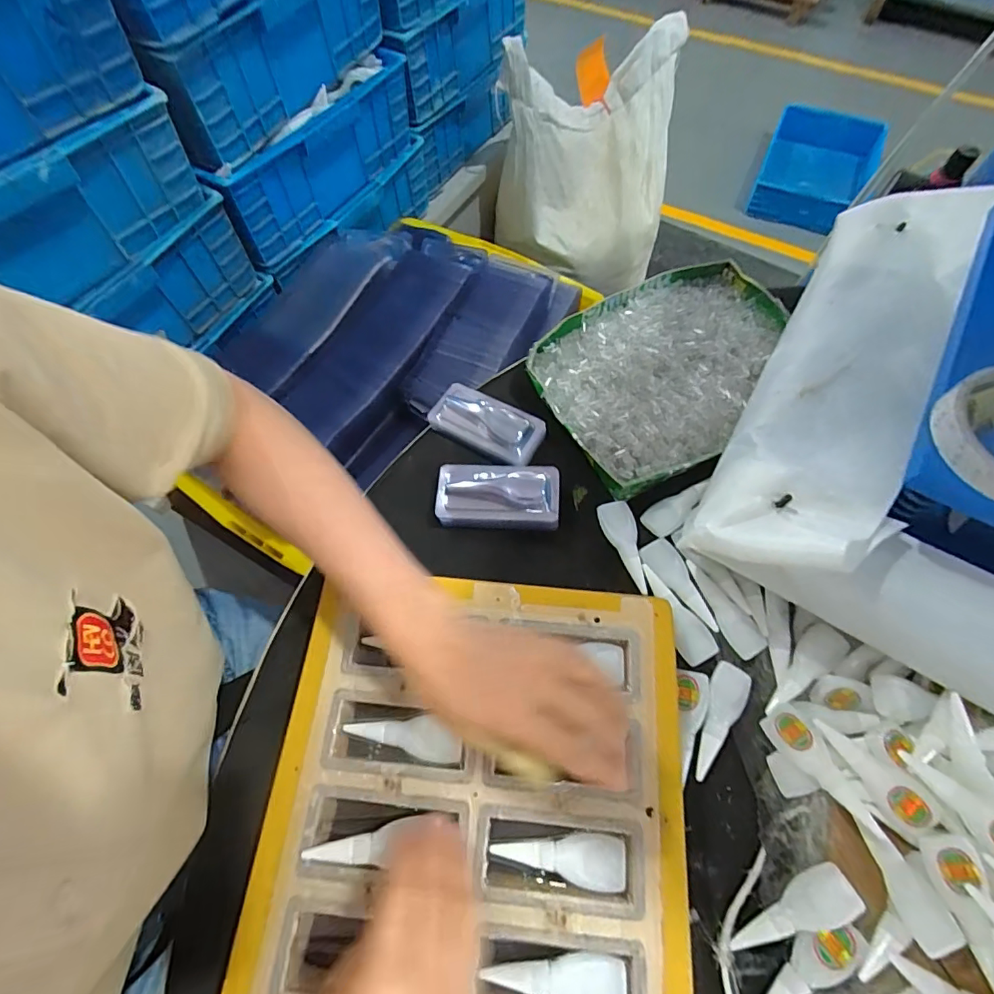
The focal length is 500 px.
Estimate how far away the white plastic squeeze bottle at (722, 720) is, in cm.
38.3
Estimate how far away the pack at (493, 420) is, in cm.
48.8
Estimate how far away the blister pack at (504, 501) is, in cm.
45.3
